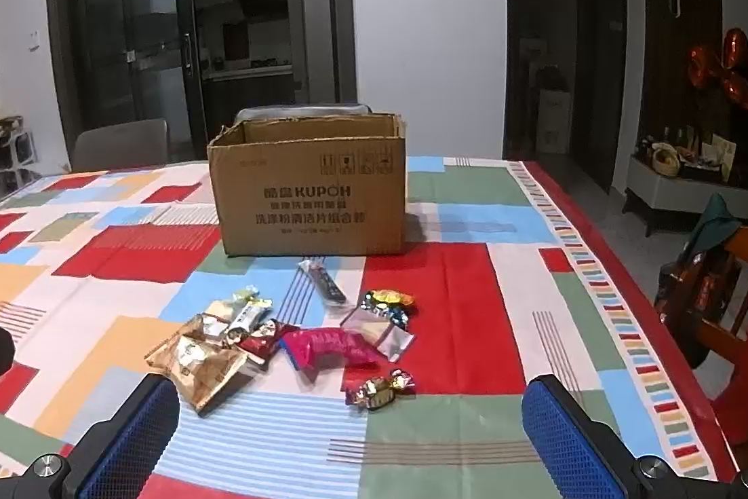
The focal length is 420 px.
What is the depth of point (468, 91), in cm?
152.5
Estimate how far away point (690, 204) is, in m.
1.880
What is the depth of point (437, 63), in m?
1.488
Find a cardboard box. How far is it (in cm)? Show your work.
Location: (297, 187)
Endpoints: (213, 189), (405, 183)
Apparent span = sqrt((405 - 213)^2 + (189 - 183)^2) = 192 px
Actual span ≈ 23.1 cm
Depth = focal length * actual span / apparent span = 420 * 23.1 / 192 = 50.5 cm
